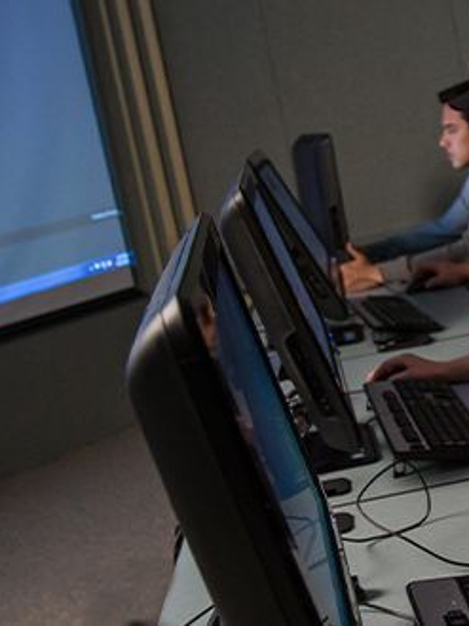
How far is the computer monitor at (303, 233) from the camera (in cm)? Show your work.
Opposite edges: (252, 155), (354, 329)
Physical span ≈ 44.5 cm
Span in pixels = √((354 − 252)² + (329 − 155)²) = 202 px
Focal length ≈ 1280 px
Depth = focal length × physical span ÷ span in pixels = 1280 × 44.5 ÷ 202 = 282.0 cm
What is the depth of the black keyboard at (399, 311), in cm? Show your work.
Opposite edges: (362, 319), (443, 326)
Physical span ≈ 19.1 cm
Span in pixels = √((443 − 362)² + (326 − 319)²) = 81 px
Depth = focal length × physical span ÷ span in pixels = 1280 × 19.1 ÷ 81 = 301.8 cm
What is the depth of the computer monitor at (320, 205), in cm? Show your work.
Opposite edges: (318, 132), (338, 260)
Physical span ≈ 38.4 cm
Span in pixels = √((338 − 318)² + (260 − 132)²) = 130 px
Depth = focal length × physical span ÷ span in pixels = 1280 × 38.4 ÷ 130 = 378.1 cm
